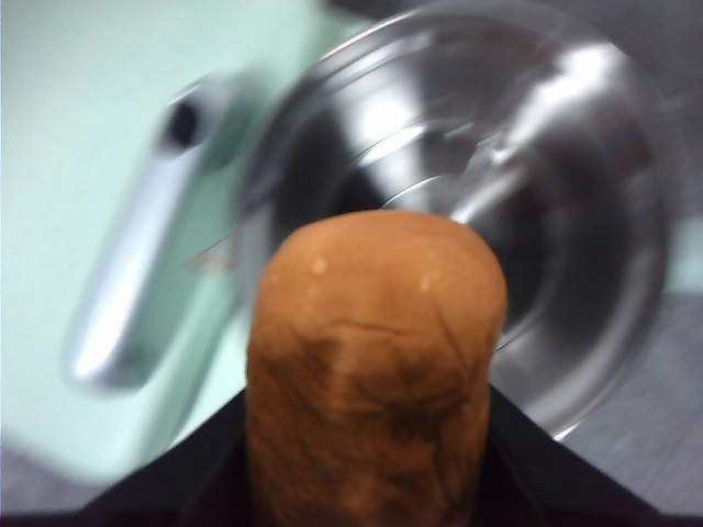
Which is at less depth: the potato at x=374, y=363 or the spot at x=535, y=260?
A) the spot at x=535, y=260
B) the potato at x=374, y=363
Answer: B
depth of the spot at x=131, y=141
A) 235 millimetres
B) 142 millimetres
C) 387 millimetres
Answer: A
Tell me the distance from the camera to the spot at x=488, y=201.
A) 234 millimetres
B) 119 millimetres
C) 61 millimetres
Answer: A
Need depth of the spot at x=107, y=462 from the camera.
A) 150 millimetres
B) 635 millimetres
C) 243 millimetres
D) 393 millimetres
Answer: C
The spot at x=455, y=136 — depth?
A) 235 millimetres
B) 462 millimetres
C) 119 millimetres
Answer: A
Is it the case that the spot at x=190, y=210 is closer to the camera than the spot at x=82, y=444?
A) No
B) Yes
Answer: B
